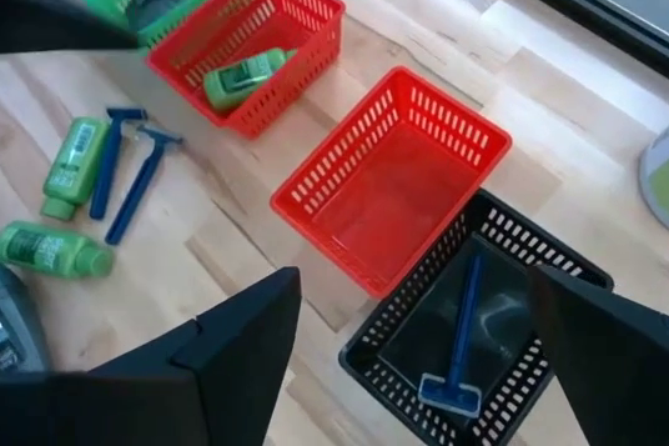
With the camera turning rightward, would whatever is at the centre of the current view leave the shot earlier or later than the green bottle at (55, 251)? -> later
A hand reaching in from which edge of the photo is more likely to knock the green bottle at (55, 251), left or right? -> left
